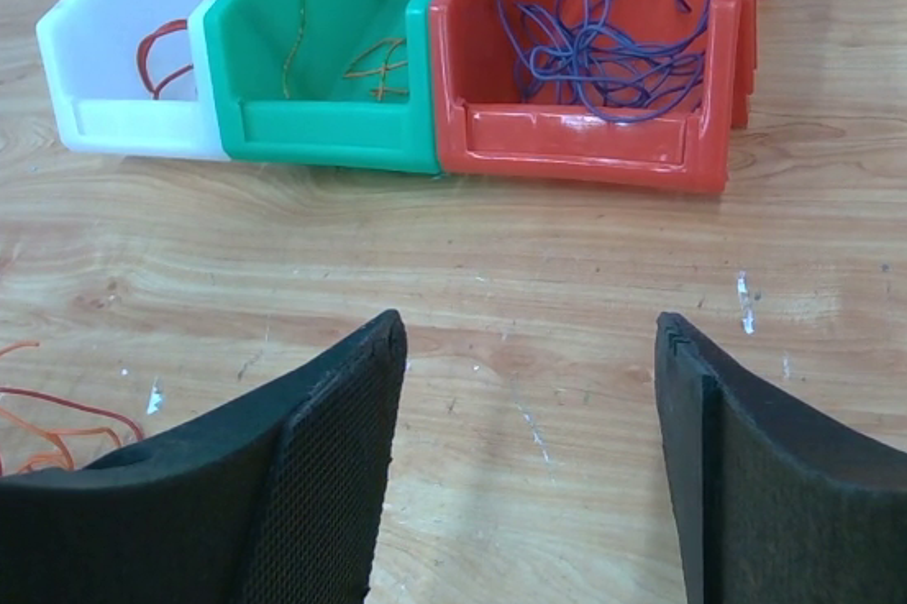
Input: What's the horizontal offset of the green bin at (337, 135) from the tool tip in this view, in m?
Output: Left 0.094 metres
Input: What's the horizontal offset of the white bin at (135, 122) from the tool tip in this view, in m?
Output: Left 0.216 metres
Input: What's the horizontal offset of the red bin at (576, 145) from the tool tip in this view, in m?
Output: Right 0.012 metres
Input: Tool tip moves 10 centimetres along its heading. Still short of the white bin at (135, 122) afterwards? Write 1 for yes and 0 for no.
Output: 1
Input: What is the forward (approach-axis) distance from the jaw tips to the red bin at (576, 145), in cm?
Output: 12.4 centimetres
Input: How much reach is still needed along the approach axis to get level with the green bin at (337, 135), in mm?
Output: 158 millimetres
